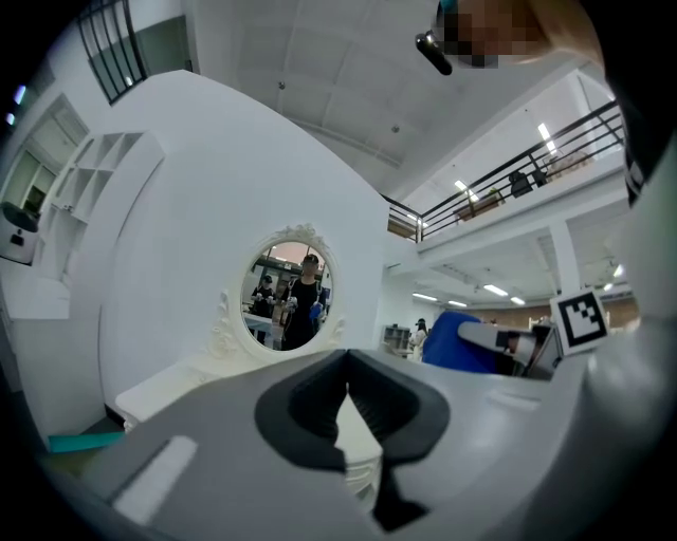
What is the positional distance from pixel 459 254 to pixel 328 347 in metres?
2.561

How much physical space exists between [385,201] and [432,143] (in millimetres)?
3674

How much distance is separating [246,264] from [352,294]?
1.844 ft

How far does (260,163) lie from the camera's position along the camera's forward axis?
82.0cm

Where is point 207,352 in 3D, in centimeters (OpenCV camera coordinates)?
(-61.1, 37.4, 55.1)

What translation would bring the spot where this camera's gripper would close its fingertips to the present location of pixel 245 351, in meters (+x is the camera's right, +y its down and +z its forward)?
(-0.447, 0.317, 0.508)

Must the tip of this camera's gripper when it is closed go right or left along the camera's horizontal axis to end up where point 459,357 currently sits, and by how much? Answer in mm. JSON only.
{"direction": "right", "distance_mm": 146}

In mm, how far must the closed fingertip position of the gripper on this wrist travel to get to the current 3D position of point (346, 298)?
742

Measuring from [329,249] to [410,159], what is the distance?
4.558 metres

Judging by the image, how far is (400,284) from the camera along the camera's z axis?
398.0 centimetres

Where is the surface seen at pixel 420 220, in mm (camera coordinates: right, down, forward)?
(1801, -1158, 3381)

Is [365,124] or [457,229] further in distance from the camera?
[365,124]

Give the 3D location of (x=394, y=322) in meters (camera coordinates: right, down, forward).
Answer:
(1.253, 1.276, 3.667)

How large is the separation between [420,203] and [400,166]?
130.4cm

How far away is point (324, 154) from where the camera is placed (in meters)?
0.999

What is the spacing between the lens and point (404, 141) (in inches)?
133.33

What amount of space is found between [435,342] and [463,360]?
54 millimetres

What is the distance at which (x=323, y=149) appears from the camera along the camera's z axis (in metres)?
1.008

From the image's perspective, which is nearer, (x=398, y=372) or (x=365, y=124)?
(x=398, y=372)

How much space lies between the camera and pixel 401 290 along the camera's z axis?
12.989 feet

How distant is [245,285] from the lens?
740 mm

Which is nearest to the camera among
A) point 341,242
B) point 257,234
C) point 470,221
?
point 257,234

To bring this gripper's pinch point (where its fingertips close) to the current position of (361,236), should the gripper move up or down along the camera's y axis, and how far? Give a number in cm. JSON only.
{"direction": "up", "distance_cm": 26.4}

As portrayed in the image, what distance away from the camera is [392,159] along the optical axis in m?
4.034

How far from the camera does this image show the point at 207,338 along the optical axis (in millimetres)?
567

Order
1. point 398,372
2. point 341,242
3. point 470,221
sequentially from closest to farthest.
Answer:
point 398,372, point 341,242, point 470,221
